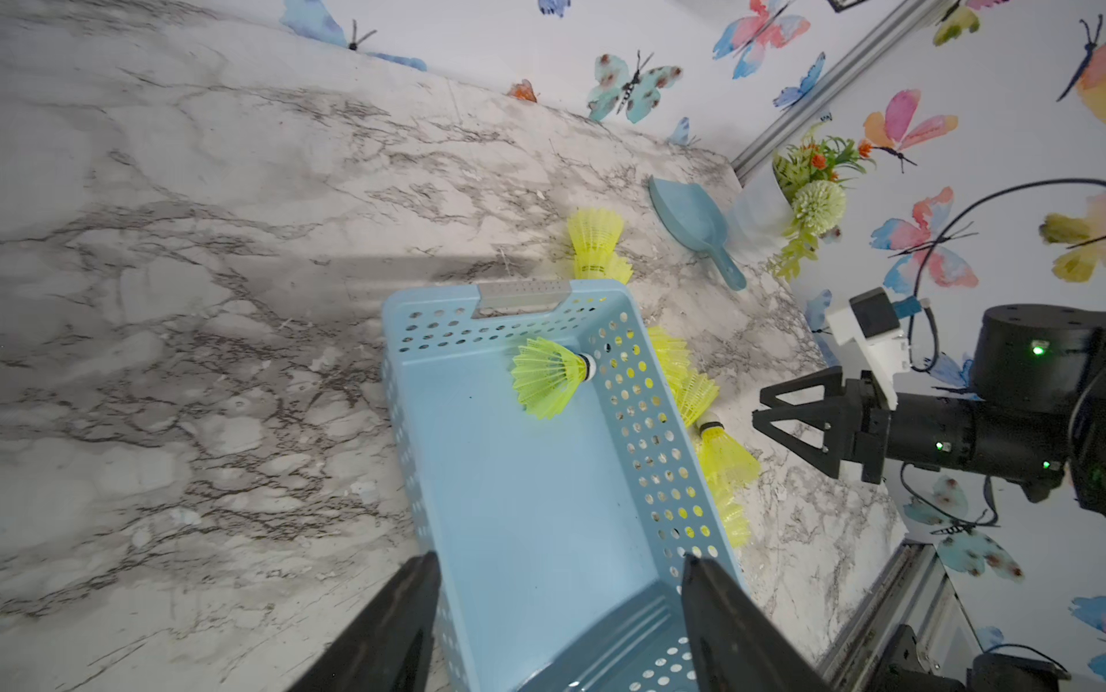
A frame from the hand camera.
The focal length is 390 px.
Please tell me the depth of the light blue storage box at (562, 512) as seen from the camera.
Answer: It's 322 mm away.
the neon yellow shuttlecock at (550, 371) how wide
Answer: I'd say 58 mm.
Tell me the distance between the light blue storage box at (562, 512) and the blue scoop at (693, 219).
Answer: Looks like 462 mm.
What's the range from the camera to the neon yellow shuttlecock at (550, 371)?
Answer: 334 mm.
